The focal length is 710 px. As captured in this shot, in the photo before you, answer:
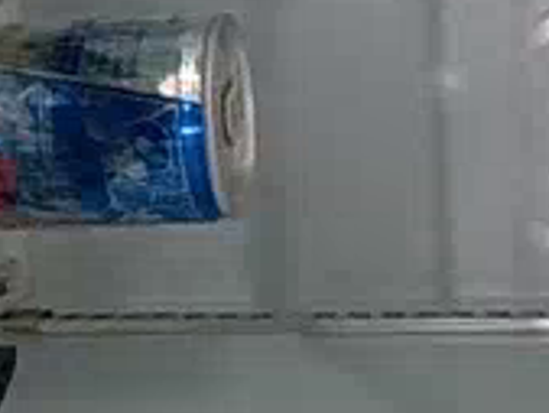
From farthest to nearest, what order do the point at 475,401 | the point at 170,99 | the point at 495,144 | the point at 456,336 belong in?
the point at 495,144
the point at 456,336
the point at 475,401
the point at 170,99

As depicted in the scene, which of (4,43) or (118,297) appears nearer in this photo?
(4,43)

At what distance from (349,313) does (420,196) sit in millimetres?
63

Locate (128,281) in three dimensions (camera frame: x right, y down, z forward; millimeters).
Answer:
(-70, 35, 343)

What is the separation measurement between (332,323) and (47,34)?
7.17 inches

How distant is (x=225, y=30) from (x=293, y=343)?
15.7 centimetres

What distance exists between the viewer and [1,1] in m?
0.327

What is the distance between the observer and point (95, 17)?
33.5cm

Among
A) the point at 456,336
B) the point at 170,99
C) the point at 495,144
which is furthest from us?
the point at 495,144

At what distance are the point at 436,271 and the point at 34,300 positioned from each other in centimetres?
19.1

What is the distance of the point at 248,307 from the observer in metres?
0.339

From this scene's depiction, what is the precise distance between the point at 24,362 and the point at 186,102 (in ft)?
0.561

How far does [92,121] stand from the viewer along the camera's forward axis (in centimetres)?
15.4

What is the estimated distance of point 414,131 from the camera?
1.056 feet

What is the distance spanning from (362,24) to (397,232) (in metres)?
0.097

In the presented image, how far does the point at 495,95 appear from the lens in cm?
31.5

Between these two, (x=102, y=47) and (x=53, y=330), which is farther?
(x=53, y=330)

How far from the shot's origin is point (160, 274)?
341mm

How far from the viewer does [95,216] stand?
6.54 inches

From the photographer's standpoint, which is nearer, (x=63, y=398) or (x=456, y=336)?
(x=63, y=398)

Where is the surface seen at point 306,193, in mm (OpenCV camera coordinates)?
(15, -7, 331)

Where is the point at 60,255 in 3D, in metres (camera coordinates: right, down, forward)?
(-0.104, 0.023, 0.344)

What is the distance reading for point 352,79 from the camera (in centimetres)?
32.3
